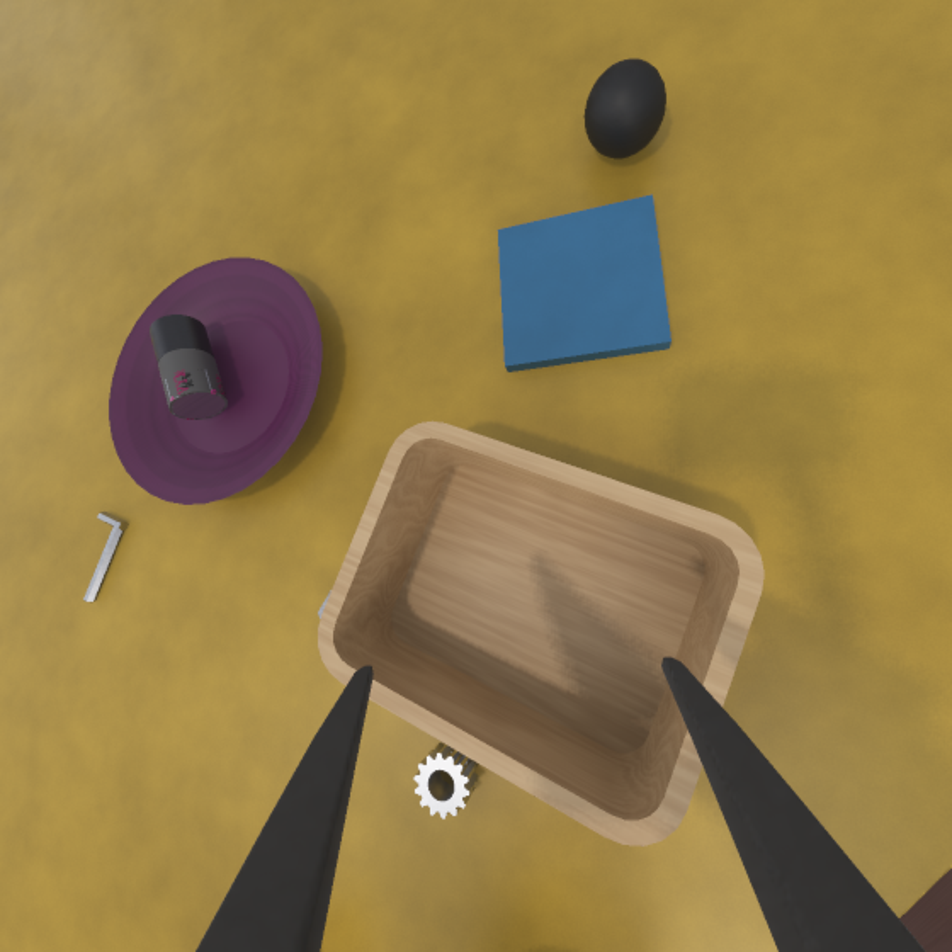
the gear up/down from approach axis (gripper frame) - 145 millimeters down
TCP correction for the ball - 69 millimeters to the right; 154 millimeters up
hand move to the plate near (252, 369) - 160 millimeters to the left; 15 millimeters up; 229 millimeters forward
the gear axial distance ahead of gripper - 45 millimeters
